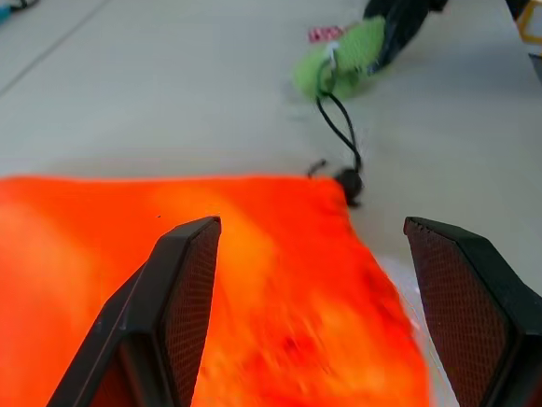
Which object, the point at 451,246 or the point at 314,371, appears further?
the point at 314,371

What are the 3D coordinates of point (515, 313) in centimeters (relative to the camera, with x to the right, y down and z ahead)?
(4.1, 1.9, 6.0)

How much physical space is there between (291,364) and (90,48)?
0.31 metres

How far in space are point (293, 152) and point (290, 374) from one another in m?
0.13

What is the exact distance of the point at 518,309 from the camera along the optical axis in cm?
6.1

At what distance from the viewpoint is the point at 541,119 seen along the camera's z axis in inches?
9.36

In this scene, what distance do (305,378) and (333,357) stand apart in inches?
0.43

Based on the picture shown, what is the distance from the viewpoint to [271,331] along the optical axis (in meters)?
0.12

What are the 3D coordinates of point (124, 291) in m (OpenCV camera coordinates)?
(-0.027, 0.016, 0.069)

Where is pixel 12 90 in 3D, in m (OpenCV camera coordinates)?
(-0.189, -0.083, 0.270)

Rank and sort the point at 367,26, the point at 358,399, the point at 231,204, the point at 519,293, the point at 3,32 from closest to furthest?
the point at 519,293 < the point at 358,399 < the point at 231,204 < the point at 367,26 < the point at 3,32

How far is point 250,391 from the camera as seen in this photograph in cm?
11.5

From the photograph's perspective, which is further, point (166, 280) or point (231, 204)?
point (231, 204)

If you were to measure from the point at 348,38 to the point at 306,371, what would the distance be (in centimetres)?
18.2

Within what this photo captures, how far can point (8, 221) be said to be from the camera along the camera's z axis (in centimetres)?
15.4

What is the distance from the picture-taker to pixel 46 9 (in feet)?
1.16

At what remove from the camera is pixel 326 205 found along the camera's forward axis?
0.508 feet

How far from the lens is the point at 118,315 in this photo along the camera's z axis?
6.4cm

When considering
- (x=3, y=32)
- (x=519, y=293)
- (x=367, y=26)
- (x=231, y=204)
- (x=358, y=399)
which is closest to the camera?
(x=519, y=293)

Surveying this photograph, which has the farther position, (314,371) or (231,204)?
(231,204)

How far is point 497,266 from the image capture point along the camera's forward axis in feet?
0.23
